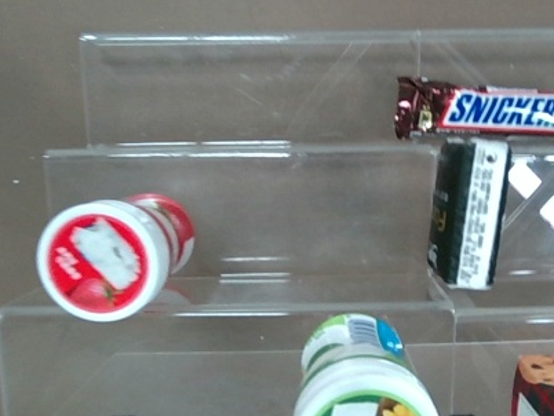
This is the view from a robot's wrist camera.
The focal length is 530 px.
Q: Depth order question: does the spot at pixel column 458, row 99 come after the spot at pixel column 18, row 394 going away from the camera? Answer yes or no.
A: Yes.
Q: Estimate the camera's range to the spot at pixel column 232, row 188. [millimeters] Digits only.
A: 407
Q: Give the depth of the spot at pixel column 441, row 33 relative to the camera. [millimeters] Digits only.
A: 386
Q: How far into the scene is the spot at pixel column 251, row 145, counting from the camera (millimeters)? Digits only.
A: 404
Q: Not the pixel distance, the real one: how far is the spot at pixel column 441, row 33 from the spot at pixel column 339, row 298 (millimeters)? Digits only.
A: 208
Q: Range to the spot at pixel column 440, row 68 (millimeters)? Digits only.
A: 388
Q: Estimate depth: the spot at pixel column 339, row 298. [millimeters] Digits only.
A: 389
